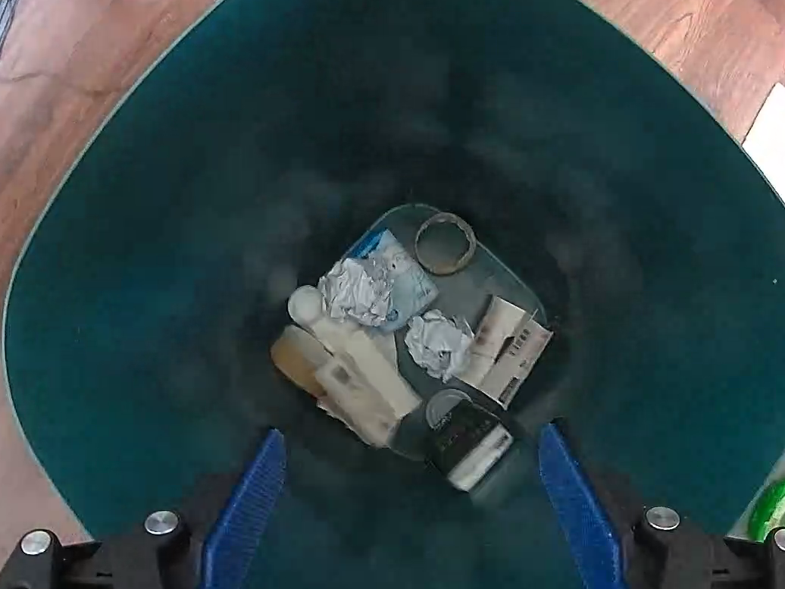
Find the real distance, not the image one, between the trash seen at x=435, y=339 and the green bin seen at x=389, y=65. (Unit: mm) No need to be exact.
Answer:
208
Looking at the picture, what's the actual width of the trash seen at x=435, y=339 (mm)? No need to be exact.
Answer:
50
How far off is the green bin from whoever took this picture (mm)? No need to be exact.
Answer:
193
